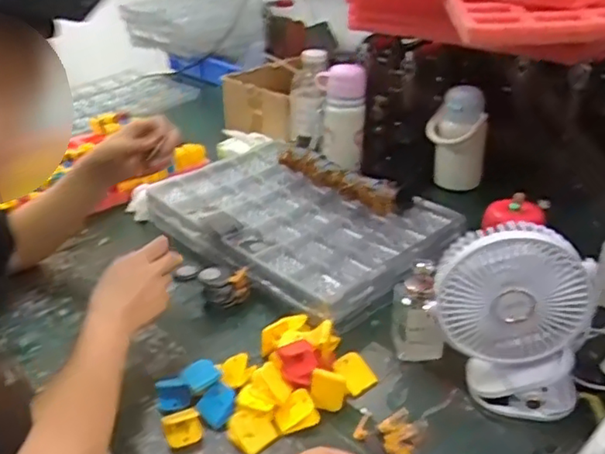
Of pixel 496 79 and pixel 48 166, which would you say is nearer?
pixel 48 166

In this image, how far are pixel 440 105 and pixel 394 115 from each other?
0.460ft

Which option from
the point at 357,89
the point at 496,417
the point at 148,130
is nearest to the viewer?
the point at 496,417

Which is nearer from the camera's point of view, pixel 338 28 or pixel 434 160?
pixel 434 160

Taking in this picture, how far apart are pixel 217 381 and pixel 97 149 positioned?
349mm

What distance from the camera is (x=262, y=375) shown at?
0.635 m

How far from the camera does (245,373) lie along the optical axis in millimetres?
657

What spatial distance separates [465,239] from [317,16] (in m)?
1.289

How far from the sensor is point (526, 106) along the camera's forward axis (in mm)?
1057

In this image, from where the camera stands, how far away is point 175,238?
952mm

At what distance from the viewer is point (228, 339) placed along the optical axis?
2.564ft

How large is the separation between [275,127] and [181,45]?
70.7cm

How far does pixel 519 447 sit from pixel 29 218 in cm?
69.9

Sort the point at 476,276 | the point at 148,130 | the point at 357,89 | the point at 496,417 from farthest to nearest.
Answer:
the point at 357,89 → the point at 148,130 → the point at 496,417 → the point at 476,276

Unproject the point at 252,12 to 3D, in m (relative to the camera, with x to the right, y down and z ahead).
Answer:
(-0.141, -0.609, 1.713)

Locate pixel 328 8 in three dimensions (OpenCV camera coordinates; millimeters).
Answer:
(71, -606, 1676)

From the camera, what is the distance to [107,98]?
167.3cm

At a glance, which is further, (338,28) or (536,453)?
(338,28)

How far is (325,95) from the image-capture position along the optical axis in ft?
3.579

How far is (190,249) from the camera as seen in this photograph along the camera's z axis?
94.1cm

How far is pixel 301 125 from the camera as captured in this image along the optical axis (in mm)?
1150

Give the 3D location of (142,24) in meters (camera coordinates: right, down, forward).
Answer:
(-0.487, -0.619, 1.841)

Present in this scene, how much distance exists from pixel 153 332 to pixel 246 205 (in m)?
0.291
